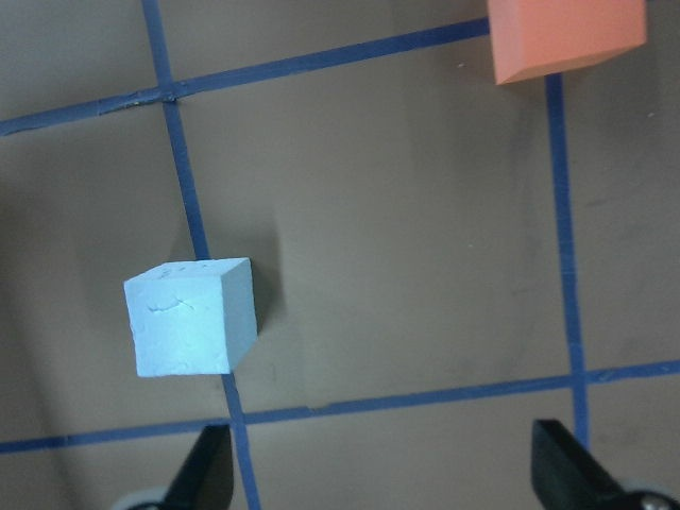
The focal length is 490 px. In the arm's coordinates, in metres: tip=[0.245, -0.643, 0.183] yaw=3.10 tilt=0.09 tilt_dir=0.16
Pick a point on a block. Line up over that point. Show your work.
Block: pixel (189, 308)
Where the gripper would land: (383, 304)
Gap right in the image: about -0.112 m
Gap up in the image: about 0.012 m
Image right, in the arm's axes = (cos(yaw), sin(yaw)) = (cos(3.10), sin(3.10)) = (-0.999, 0.042)
Image up, in the arm's axes = (-sin(yaw), cos(yaw)) = (-0.042, -0.999)
Move = gap right * image right + gap up * image up = -0.112 * (-0.999, 0.042) + 0.012 * (-0.042, -0.999) = (0.111, -0.017) m
Goal = tip + move = (0.245, -0.643) + (0.111, -0.017) = (0.356, -0.660) m
Distance to move = sqrt(0.111^2 + (-0.017)^2) = 0.112 m
Lined up before moving (within 0.02 m)? 0.112 >= 0.02, so no
